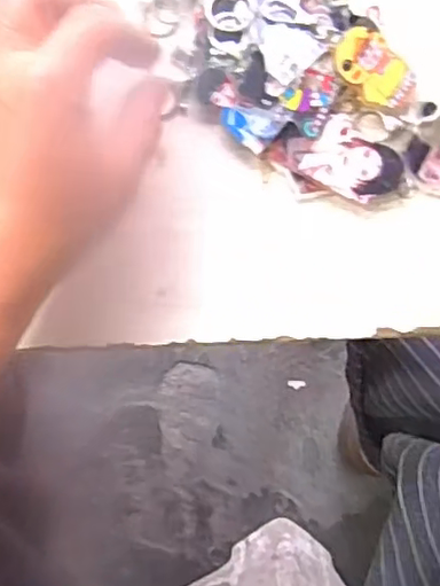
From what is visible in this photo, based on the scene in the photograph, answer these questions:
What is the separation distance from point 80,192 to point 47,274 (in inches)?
1.31

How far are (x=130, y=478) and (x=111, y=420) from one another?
0.070 metres

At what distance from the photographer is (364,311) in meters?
0.352

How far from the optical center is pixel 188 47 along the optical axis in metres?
0.342

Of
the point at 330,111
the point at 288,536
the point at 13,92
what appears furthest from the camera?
the point at 288,536

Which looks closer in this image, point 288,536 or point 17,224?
point 17,224

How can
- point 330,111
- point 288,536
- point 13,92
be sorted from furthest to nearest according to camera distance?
1. point 288,536
2. point 330,111
3. point 13,92

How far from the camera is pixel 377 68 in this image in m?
0.337

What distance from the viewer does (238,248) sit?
35.1 cm

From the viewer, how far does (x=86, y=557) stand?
775 millimetres

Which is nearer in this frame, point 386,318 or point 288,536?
point 386,318

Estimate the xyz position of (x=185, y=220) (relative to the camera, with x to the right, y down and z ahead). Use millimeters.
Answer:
(-18, -37, 349)

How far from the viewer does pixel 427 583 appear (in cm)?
38.8

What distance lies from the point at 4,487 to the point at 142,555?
43.2 centimetres

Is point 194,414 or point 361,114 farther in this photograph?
point 194,414

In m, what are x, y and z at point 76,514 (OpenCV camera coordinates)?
(-0.154, 0.236, 0.771)

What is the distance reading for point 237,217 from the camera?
35.1 cm

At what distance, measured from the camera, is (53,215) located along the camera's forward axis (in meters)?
0.255

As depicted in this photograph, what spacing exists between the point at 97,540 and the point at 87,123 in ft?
2.058

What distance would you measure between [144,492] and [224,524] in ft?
0.314

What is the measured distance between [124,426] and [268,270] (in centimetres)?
48.1

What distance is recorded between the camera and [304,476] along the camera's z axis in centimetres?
78.6

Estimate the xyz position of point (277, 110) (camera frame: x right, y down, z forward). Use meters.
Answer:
(0.029, -0.091, 0.338)
